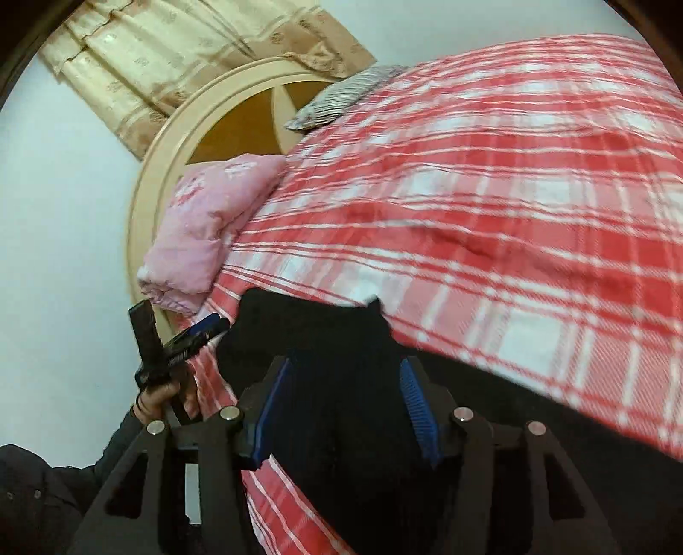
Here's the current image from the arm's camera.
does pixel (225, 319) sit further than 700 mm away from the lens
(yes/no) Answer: no
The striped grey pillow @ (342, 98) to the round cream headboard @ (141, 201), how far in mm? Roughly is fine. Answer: 931 mm
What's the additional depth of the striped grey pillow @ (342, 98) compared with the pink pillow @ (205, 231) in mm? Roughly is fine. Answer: 303 mm
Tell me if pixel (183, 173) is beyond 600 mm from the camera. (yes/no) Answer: yes
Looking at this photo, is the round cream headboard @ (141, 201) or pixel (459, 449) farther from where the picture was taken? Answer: the round cream headboard @ (141, 201)
